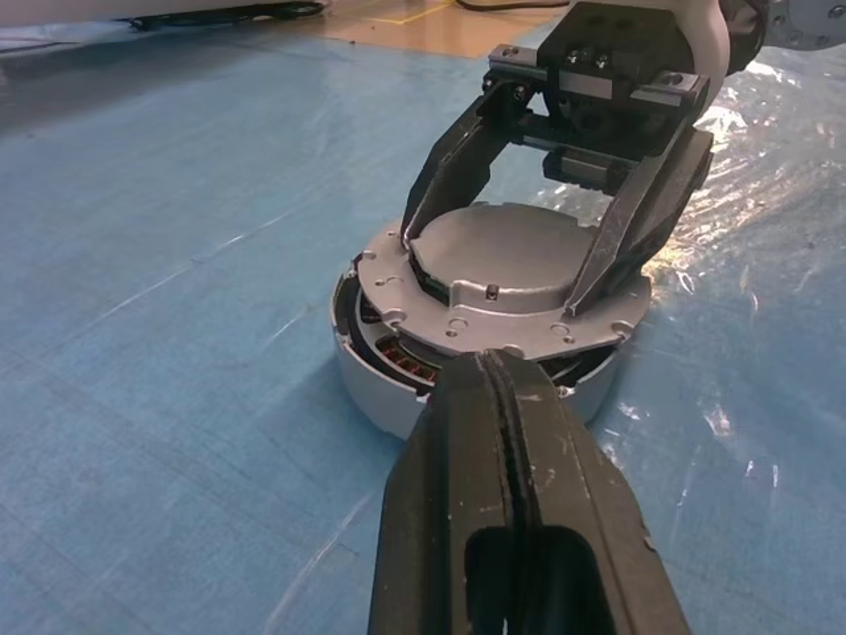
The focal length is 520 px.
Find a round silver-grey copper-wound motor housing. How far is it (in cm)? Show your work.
Location: (483, 281)
Edges: (334, 330), (648, 302)
Size in the image = √((648 − 334)² + (330 − 302)²) = 315 px
Real size ≈ 9.2 cm
Distance from the camera = focal length × real size ÷ size in the image = 520 × 9.2 ÷ 315 = 15.2 cm
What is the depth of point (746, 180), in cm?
28.9
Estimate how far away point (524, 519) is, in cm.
6.2
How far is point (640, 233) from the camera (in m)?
0.15
